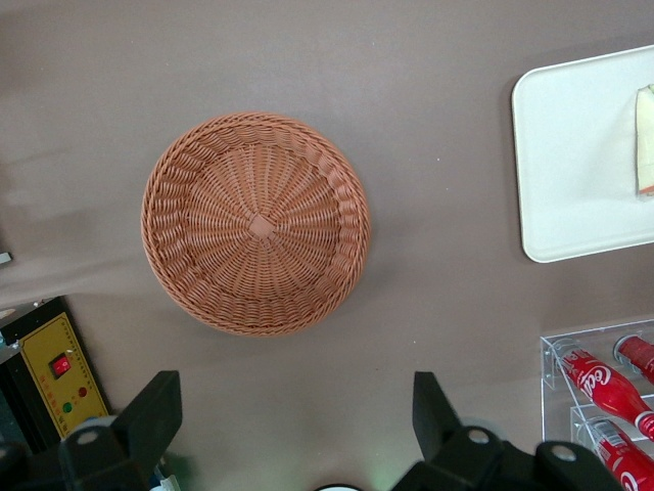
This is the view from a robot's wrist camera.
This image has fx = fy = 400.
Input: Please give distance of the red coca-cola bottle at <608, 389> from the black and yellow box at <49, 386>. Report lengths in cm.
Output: approximately 73.4 cm
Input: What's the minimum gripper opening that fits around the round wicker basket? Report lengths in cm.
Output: approximately 29.0 cm
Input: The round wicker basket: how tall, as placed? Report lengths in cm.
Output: approximately 5.7 cm
